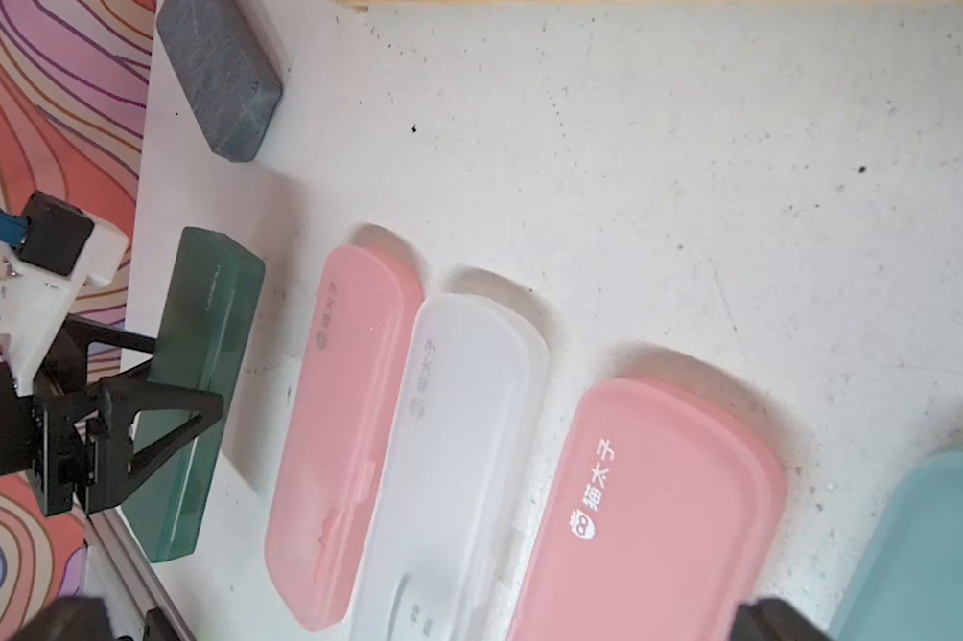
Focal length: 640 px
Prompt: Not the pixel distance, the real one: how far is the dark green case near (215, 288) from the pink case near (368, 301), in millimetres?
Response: 111 mm

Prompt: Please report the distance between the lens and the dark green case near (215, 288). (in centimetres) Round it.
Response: 41 cm

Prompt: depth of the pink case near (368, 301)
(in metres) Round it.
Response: 0.36 m

